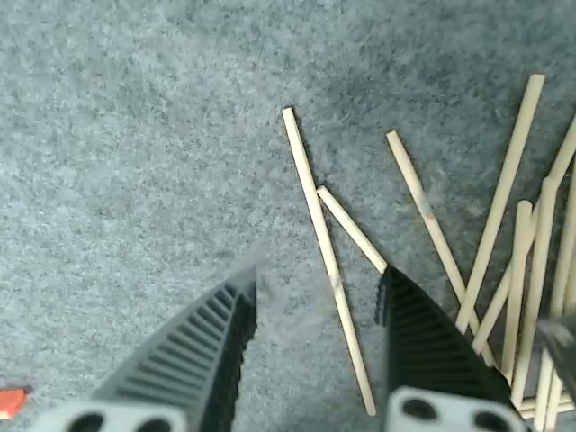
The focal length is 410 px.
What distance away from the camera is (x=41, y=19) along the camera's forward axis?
0.161 metres

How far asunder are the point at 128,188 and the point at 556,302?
0.745ft

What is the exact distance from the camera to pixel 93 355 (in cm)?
23.0

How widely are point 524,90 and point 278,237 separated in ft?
0.418

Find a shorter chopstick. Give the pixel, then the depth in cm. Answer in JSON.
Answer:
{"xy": [351, 230], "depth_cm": 19.7}

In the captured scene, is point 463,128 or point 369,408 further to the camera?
point 369,408

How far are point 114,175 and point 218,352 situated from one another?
0.126 m

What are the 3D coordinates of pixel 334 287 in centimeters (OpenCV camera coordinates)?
(2.5, 3.6, 21.0)

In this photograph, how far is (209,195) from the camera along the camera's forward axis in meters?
0.192

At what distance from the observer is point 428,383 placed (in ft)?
0.260

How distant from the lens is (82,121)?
0.582 feet

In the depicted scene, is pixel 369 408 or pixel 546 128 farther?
pixel 369 408

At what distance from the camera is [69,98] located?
0.174 m

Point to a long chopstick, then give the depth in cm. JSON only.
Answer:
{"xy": [328, 260], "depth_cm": 20.3}

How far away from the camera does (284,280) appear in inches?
8.36

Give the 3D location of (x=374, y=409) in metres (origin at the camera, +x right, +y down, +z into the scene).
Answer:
(0.054, 0.117, 0.249)

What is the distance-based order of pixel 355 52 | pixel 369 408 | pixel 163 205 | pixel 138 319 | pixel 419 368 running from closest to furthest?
1. pixel 419 368
2. pixel 355 52
3. pixel 163 205
4. pixel 138 319
5. pixel 369 408

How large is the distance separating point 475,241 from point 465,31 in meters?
0.098

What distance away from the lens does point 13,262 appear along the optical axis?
205 mm
